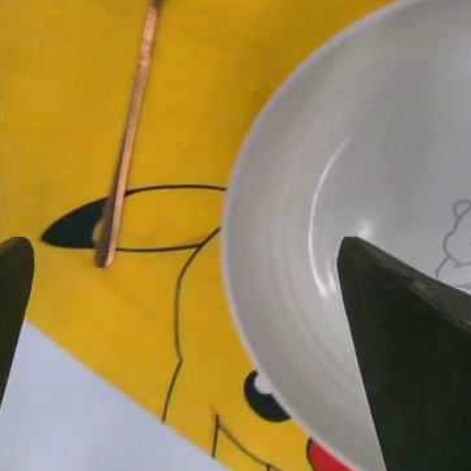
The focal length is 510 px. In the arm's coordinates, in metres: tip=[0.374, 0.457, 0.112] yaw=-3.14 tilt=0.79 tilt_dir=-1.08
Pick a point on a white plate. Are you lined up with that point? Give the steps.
White plate: at (446, 134)
Spot straight below the gripper: (270, 191)
Error right in the picture ~ 0.068 m
Error up in the picture ~ 0.029 m
Picture right, in the arm's axes = (cos(yaw), sin(yaw)) = (cos(-3.14), sin(-3.14)) = (-1.000, -0.002)
Picture up, in the arm's axes = (-sin(yaw), cos(yaw)) = (0.002, -1.000)
Move = error right * picture right + error up * picture up = 0.068 * (-1.000, -0.002) + 0.029 * (0.002, -1.000) = (-0.068, -0.029) m
Target = tip + move = (0.374, 0.457) + (-0.068, -0.029) = (0.306, 0.428) m
Distance to move = sqrt((-0.068)**2 + (-0.029)**2) = 0.074 m
Lined up (within 0.02 m)? 0.074 >= 0.02, so no
